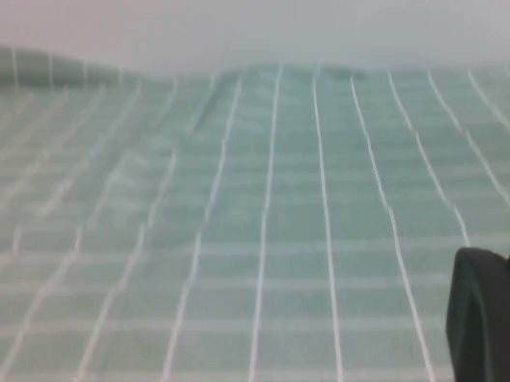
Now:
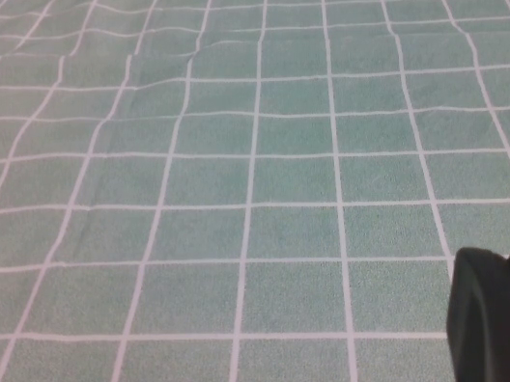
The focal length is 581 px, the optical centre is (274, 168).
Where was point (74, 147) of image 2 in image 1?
[86, 315]
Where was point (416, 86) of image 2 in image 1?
[411, 256]
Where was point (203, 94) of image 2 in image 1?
[210, 262]
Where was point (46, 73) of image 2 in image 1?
[63, 245]
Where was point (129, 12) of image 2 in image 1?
[145, 184]
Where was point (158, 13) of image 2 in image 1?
[171, 186]
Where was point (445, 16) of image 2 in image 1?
[435, 190]
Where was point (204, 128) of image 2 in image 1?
[210, 298]
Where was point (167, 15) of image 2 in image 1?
[179, 188]
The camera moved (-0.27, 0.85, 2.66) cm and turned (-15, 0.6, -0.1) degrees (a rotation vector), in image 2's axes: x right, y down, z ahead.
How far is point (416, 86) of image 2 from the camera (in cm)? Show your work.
In image 1: (411, 256)
Lens distortion: small
Without the rotation = (411, 256) rotated by (15, -0.6, 0.1) degrees = (404, 103)
Shift in y = 103 - 86 = 17 px
Pixels from centre = 103 - 168 = -65 px
Depth = (focal length * move down - pixels from centre * move ahead) / shift = (581 * 0.85 - (-65) * 2.66) / 17 = (493.85 - (-172.9)) / 17 = 666.75 / 17 = 39.2 cm
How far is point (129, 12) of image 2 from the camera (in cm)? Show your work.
In image 1: (145, 184)
Lens distortion: small
Without the rotation = (145, 184) rotated by (15, -0.6, 0.1) degrees = (135, 29)
Shift in y = 29 - 12 = 17 px
Pixels from centre = 29 - 168 = -139 px
Depth = (focal length * move down - pixels from centre * move ahead) / shift = (581 * 0.85 - (-139) * 2.66) / 17 = (493.85 - (-369.74)) / 17 = 863.59 / 17 = 50.8 cm
